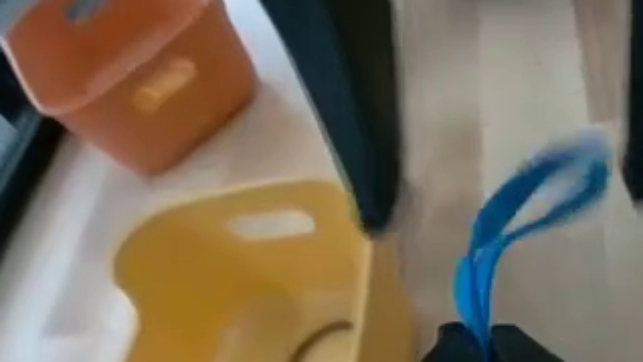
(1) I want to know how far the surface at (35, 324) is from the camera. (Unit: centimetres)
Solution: Estimated at 33.3 centimetres.
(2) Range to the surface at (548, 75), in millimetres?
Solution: About 274 millimetres from the camera.
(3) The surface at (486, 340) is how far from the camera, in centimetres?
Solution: 9.5 centimetres or so.
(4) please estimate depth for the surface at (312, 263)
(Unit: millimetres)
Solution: It's about 241 millimetres away.
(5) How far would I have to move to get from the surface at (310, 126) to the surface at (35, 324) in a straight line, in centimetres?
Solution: I'd say 16.3 centimetres.
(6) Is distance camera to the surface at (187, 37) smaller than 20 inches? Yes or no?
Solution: Yes
